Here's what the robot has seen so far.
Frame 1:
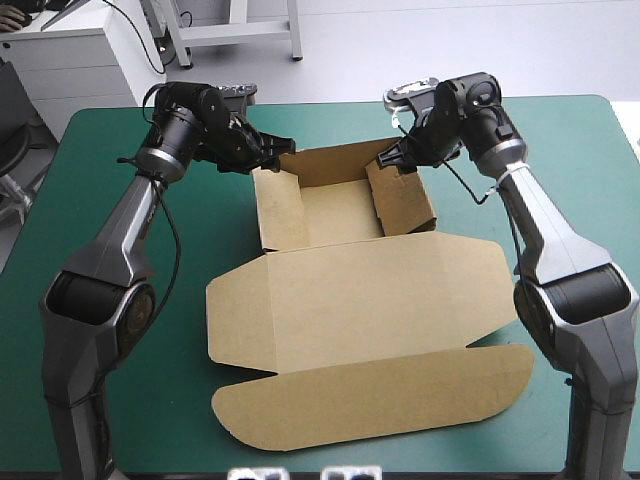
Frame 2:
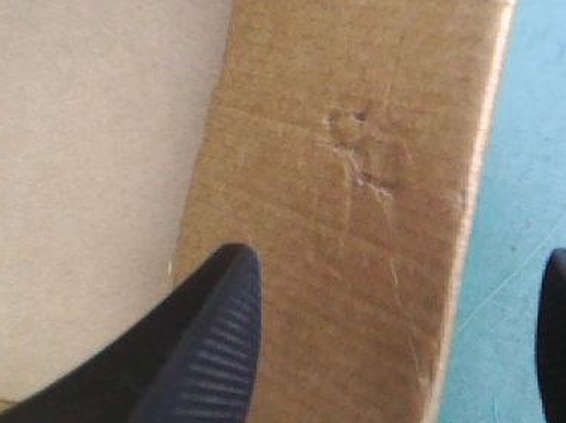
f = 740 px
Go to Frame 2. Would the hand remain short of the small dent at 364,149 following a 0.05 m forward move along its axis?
yes
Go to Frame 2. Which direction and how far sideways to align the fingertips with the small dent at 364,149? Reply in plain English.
It comes to 0.008 m left.
